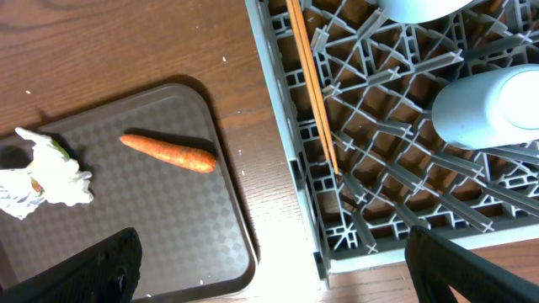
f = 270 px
(1) Would you say the carrot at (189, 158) is less than 50 centimetres from the gripper's fingertips? (yes/no)
Solution: yes
